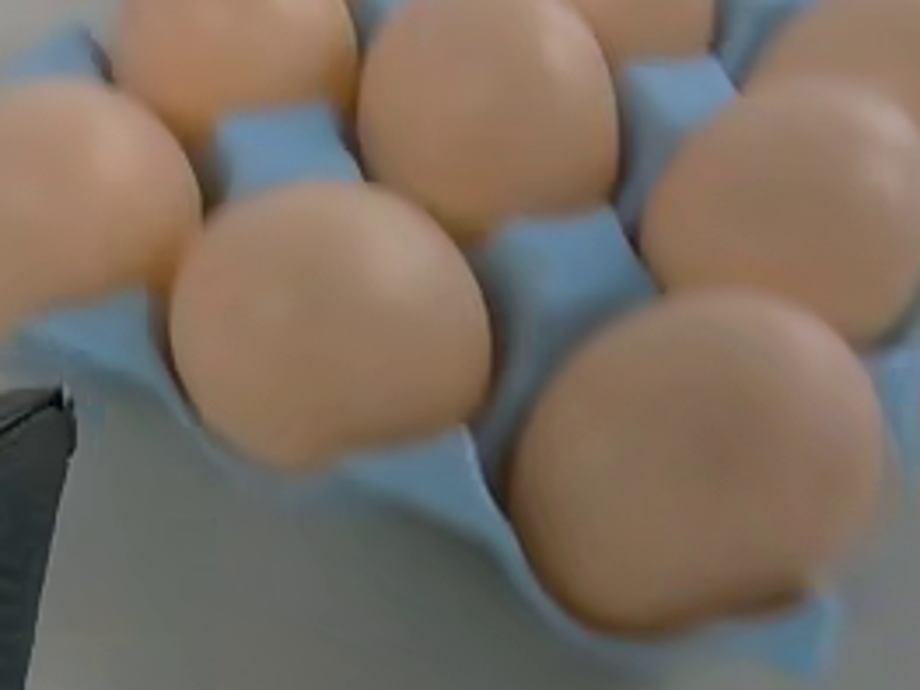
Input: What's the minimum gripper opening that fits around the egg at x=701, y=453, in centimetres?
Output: 4.3 cm
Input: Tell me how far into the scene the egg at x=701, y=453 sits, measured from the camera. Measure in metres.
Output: 0.148 m
